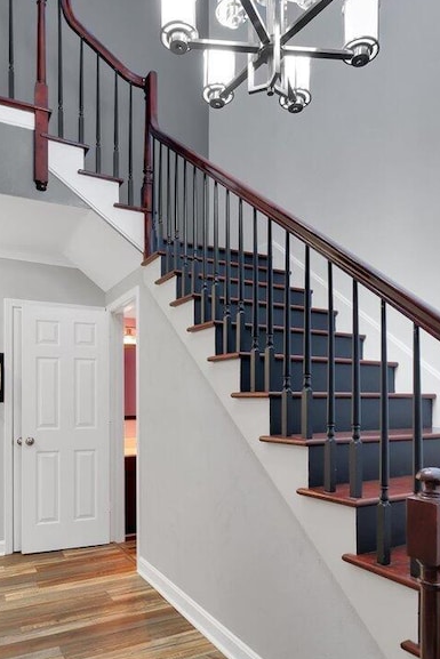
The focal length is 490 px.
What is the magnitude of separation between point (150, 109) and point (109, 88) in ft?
4.73

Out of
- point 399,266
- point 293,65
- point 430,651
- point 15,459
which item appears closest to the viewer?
point 430,651

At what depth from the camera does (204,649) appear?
226cm

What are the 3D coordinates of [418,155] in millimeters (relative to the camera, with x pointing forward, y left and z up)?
(2970, -1126, 958)

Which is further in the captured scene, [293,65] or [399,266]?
[399,266]

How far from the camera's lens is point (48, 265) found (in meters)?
4.11

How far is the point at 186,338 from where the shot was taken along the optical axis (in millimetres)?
2719

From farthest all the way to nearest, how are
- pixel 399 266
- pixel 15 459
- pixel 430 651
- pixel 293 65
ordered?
pixel 15 459
pixel 399 266
pixel 293 65
pixel 430 651

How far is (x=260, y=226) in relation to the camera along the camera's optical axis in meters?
4.35

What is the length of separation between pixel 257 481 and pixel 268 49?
1729 millimetres

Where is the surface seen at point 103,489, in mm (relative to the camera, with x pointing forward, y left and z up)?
(4001, 991, -1368)

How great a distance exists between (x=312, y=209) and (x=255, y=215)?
1.55 meters

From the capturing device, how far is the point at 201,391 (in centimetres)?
264

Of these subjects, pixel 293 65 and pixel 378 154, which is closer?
pixel 293 65

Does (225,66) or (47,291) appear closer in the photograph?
(225,66)

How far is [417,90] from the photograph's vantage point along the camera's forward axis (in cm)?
301

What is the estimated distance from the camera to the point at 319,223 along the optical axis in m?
3.64

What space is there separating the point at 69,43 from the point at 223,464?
12.9 ft

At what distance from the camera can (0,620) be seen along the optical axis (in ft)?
8.40

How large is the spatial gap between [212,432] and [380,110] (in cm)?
225

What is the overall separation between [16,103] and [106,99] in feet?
6.07

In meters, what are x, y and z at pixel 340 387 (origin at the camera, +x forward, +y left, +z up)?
(2.57, -0.63, -0.32)

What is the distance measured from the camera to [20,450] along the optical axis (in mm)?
3808
